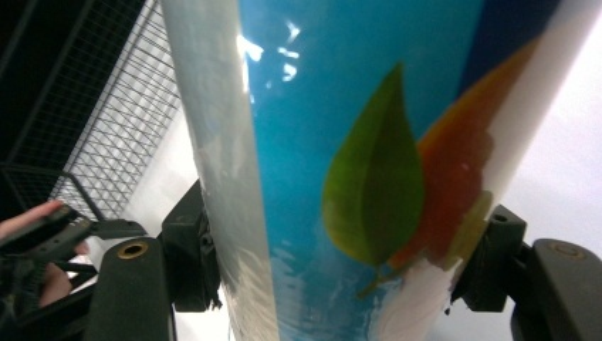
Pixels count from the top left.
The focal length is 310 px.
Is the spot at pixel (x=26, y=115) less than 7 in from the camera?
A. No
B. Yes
A.
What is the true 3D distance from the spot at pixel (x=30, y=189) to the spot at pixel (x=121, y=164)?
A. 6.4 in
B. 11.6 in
A.
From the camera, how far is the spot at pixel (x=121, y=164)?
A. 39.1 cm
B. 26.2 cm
A.
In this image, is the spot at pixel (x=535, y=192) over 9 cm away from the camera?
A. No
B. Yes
B.
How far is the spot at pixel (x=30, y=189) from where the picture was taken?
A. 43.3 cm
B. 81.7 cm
A.
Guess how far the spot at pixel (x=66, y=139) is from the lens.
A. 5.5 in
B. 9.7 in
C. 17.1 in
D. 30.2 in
C.
